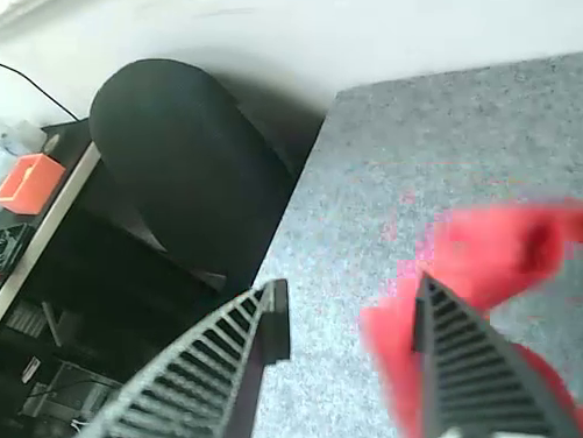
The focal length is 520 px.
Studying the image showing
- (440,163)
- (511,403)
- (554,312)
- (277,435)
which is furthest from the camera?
(440,163)

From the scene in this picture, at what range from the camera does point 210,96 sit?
62.2 cm

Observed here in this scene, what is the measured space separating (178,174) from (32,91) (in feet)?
1.55

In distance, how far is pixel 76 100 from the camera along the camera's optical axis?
941 mm

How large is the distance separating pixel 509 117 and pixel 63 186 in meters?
0.78

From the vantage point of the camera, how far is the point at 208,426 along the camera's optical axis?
8.7 cm

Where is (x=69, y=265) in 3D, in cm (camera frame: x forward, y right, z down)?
(104.1, -42.6, 8.8)

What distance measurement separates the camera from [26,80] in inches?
37.84

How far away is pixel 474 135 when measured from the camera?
1.557ft

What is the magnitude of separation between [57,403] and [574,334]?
63.66 inches

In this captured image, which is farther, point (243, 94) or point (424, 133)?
point (243, 94)

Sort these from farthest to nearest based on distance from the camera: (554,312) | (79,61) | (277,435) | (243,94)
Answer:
(79,61)
(243,94)
(277,435)
(554,312)

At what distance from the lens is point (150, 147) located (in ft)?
2.28

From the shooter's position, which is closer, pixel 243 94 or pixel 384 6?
pixel 384 6

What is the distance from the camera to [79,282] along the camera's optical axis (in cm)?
109.1

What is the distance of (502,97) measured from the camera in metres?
0.48

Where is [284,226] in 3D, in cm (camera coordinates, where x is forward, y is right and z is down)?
(56.8, -0.7, 0.8)

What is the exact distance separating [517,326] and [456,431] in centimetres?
31.9

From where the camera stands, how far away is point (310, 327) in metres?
0.48

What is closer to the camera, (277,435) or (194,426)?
(194,426)

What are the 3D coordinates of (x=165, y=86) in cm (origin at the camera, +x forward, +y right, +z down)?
(63.4, -15.0, -15.8)

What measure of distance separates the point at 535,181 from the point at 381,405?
0.21 m

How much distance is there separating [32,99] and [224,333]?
105.8 centimetres
